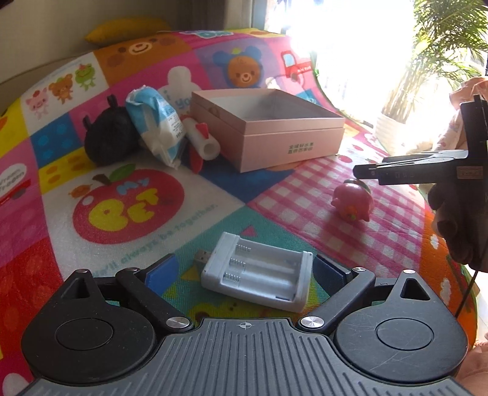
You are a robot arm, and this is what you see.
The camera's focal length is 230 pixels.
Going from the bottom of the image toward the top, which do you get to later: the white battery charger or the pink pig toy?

The pink pig toy.

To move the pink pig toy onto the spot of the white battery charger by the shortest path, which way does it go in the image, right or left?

Left.

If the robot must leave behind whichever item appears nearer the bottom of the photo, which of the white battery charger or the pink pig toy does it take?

The pink pig toy.

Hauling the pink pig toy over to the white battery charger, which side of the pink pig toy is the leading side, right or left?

Left.

